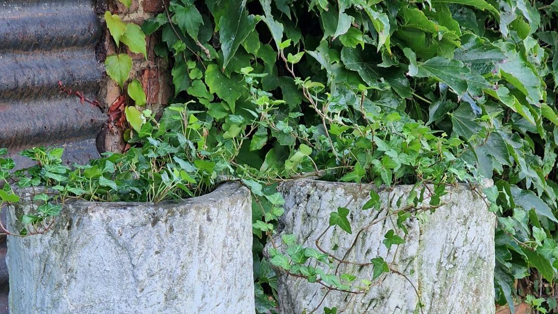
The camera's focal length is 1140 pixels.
Q: the ivy leaf at (439,71) further than 1.5 m from cam
A: yes
Q: What's the depth to the planter rim at (148,205)?
A: about 1.29 m
Q: Tell me how far into the scene the surface at (35,30) sits, measured from the camera.
A: about 1.74 m
Q: camera to the surface at (379,313) distance pls
A: about 1.43 m
Q: The planter rim at (148,205) to the ivy leaf at (439,71), how far?
A: about 0.92 m
